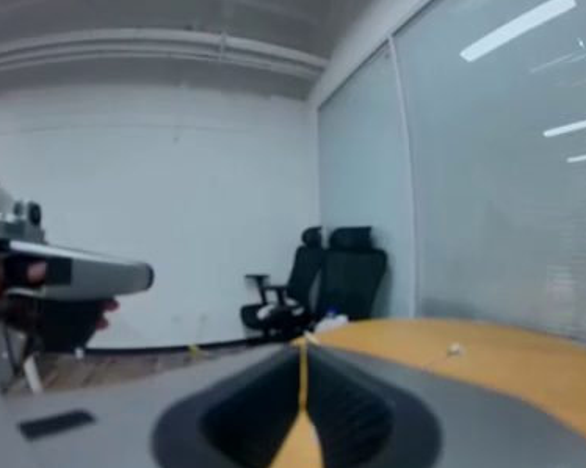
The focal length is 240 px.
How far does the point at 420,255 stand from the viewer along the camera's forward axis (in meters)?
1.092

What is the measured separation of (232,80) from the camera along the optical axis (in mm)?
2114

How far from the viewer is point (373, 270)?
1313mm

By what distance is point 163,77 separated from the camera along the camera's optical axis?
1.912m

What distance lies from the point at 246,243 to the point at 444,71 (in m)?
1.919

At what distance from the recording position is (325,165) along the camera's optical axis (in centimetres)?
203.2

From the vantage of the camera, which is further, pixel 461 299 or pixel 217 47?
pixel 217 47

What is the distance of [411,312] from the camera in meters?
1.126

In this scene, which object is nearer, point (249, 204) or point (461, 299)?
point (461, 299)

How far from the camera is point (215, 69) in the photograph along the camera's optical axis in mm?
2064

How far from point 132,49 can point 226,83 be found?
3.080ft

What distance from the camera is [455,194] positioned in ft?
2.933

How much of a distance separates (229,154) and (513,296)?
7.357ft

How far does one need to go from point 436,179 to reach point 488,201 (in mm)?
284

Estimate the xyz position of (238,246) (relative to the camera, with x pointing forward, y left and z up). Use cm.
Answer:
(212.3, 49.4, -11.5)

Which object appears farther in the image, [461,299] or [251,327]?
[251,327]

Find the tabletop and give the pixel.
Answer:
(549, 376)

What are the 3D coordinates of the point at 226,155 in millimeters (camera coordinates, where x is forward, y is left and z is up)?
(2096, 624, 729)
